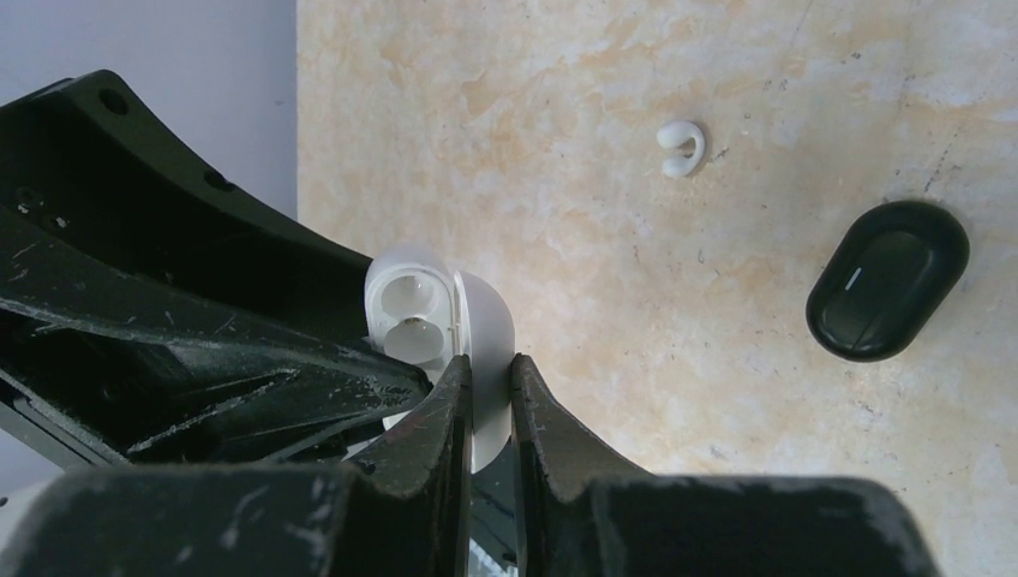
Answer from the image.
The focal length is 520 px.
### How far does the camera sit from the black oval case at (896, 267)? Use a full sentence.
The black oval case at (896, 267) has a depth from the camera of 19.2 cm.

